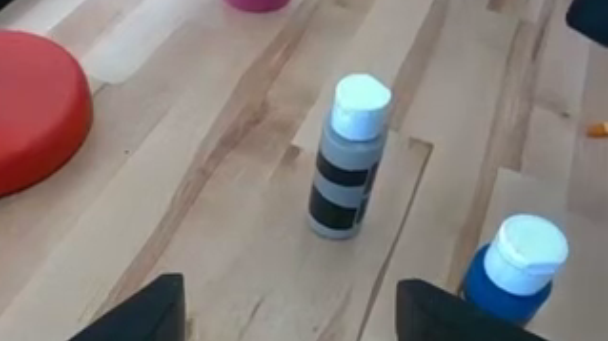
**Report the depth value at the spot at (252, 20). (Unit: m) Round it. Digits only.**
0.51

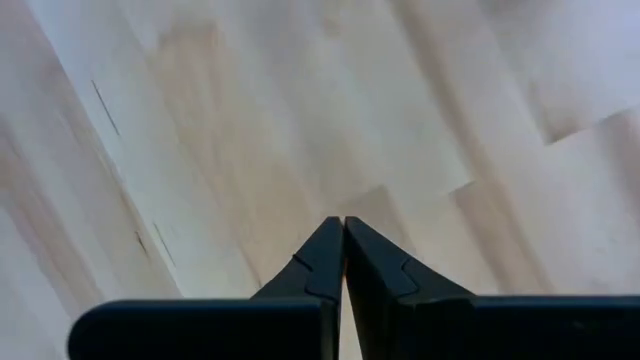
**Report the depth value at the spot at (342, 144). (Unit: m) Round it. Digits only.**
0.18

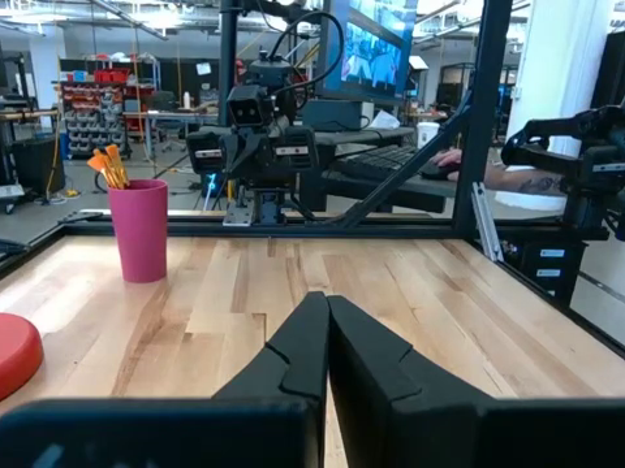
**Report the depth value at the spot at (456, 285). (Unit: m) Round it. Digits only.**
0.47

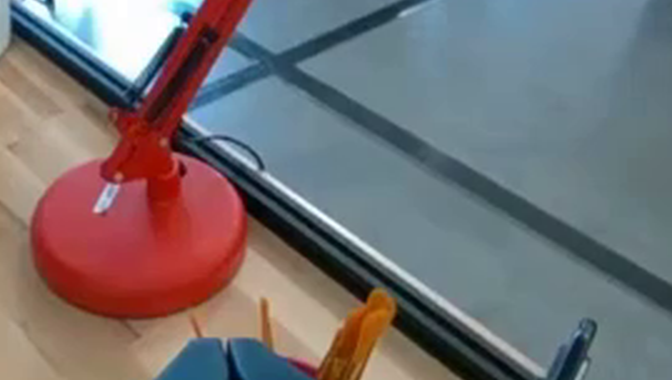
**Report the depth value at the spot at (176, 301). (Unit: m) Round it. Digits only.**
0.50

